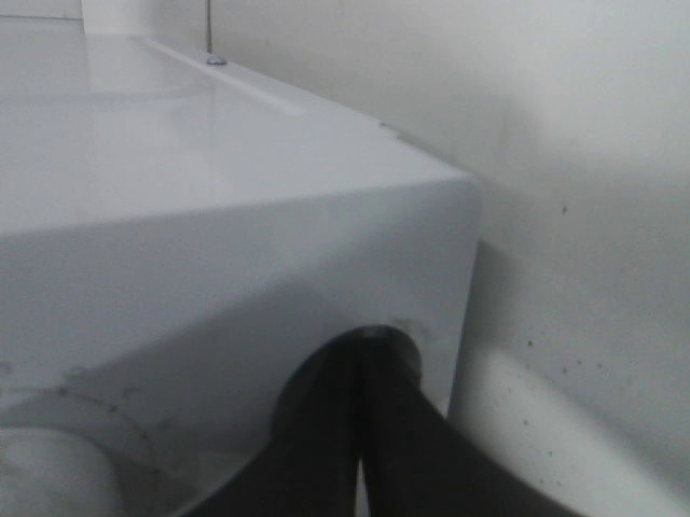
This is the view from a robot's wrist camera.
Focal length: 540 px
Prompt: How do pixel [512, 144] and pixel [652, 252] compare, which is closer to the camera?
Response: pixel [652, 252]

Prompt: Estimate the camera's range to pixel [559, 445]. Give it in centimeters. Digits only.
Response: 12.4

Prompt: What's the z-distance of pixel [399, 362] from the camera in centimeters? Digits only.
Response: 10.5

Prompt: Camera distance of pixel [663, 53] in centimeters? Digits only.
Response: 9.5

Prompt: Quick one: depth of pixel [527, 27] in centimeters? Digits only.
Response: 11.9

Prompt: depth of pixel [386, 346]
Give it in centimeters. Digits only.
Response: 10.9

Prompt: How far do you reckon pixel [386, 346] is from pixel [512, 144] in centimeters? Digits only.
Response: 5.6

Prompt: How much distance lies between pixel [652, 252] and pixel [559, 445], point to point in centimeters? Digits only.
Response: 5.1

